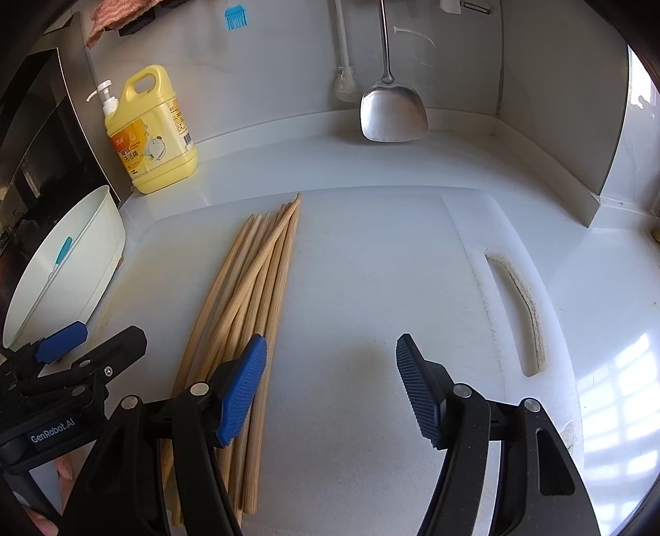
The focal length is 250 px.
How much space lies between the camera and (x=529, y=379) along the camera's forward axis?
0.341ft

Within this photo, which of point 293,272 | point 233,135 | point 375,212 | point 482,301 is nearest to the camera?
point 482,301

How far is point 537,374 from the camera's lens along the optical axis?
0.104 m

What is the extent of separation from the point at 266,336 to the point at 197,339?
48 millimetres

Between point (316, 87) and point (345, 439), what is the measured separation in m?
0.437

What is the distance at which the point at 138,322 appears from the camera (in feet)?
0.530

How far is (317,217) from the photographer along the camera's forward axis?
0.674ft

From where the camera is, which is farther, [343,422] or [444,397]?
[343,422]

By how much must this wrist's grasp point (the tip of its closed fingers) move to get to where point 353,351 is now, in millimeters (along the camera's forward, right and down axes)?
(2, 11, 1)

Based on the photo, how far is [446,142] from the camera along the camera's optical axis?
1.023 ft

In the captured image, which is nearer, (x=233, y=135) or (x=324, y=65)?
(x=324, y=65)

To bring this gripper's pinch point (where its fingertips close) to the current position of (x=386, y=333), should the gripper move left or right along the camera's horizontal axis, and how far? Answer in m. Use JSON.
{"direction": "right", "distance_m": 0.029}

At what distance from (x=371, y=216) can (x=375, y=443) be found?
16.1 centimetres

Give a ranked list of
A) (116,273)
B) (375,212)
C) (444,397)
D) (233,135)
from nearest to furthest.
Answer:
(444,397)
(375,212)
(116,273)
(233,135)

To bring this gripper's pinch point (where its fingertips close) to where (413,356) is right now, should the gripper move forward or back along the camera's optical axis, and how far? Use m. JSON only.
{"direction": "back", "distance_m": 0.040}

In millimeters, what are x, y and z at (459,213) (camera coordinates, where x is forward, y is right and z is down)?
(191, 108, -58)

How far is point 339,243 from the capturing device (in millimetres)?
183

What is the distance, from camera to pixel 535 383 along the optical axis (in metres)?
0.102

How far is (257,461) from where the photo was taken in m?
0.096

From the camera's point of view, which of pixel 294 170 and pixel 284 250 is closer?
pixel 284 250

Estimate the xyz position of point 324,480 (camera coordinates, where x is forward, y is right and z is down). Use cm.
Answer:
(9.1, -0.3, 9.3)

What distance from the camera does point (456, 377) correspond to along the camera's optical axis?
0.375ft

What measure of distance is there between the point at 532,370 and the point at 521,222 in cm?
15.4

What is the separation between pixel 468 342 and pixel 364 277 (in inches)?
2.99

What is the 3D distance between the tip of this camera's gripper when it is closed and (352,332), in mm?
16

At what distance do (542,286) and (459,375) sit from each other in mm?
101

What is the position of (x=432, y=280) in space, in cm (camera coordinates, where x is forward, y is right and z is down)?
(15.3, 6.5, 0.0)
